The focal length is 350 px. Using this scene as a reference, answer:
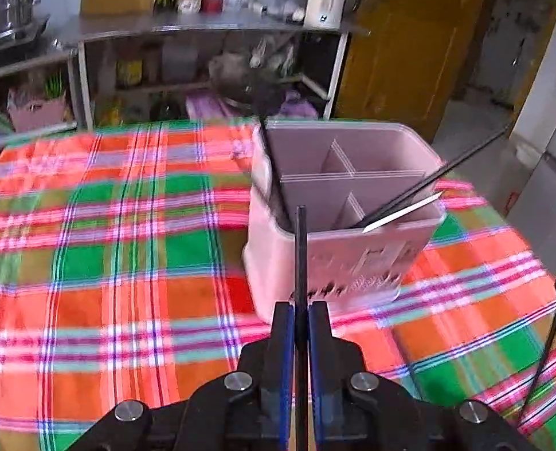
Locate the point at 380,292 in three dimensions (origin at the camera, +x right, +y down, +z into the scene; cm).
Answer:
(10.0, 6.6, 33.1)

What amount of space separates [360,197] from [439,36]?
179.2 cm

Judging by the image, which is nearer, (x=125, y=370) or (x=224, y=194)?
(x=125, y=370)

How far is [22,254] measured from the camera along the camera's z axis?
1.004ft

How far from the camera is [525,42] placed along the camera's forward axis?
9.280 ft

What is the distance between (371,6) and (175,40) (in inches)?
34.22

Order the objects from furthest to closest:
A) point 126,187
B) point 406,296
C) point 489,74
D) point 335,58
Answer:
point 489,74 → point 335,58 → point 126,187 → point 406,296

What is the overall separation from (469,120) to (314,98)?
6.237 feet

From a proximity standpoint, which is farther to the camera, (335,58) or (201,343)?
(335,58)

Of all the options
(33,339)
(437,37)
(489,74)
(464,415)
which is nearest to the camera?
(464,415)

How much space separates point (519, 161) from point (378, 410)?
2.96 metres

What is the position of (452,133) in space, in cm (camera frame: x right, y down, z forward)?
(132.4, -70.5, 239.3)

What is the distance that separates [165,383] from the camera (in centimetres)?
24.8

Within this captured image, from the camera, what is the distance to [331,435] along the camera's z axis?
0.221ft

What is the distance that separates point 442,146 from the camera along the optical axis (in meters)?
2.18

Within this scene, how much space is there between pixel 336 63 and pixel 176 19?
68.8 cm

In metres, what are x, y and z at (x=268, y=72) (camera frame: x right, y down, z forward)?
(-0.053, -0.726, 1.565)

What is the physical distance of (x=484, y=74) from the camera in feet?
9.88

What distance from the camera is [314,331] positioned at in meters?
0.10

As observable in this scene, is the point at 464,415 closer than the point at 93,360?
Yes

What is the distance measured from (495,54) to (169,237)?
3.94 meters

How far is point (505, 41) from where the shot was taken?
2823 mm

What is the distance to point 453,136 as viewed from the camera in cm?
236.2
